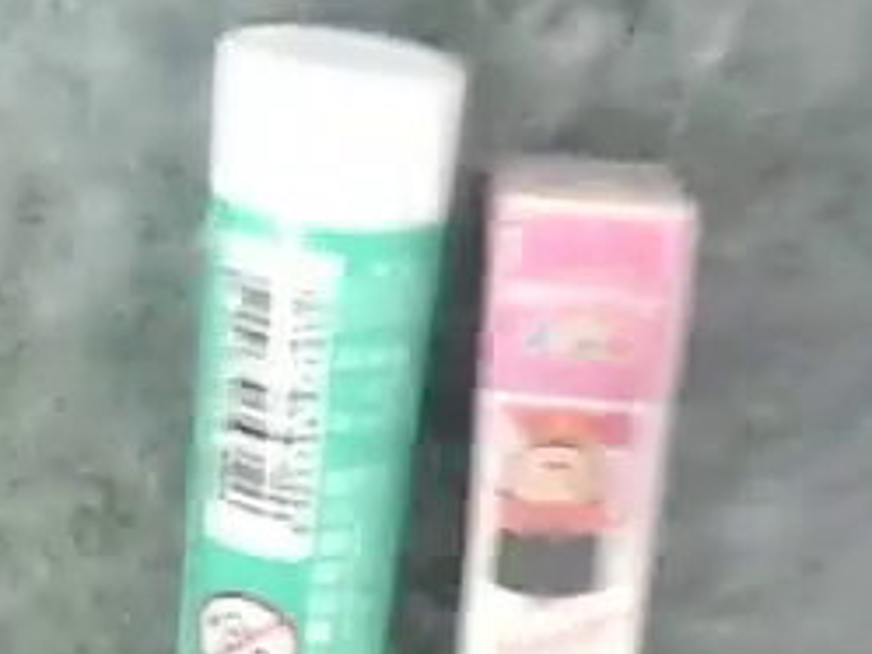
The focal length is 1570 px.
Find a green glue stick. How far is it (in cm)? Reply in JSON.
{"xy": [309, 536], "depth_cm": 14.8}
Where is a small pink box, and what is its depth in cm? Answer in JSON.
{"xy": [565, 487], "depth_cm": 14.3}
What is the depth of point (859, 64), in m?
0.145
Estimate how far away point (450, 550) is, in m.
0.165
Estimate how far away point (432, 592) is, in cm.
16.7
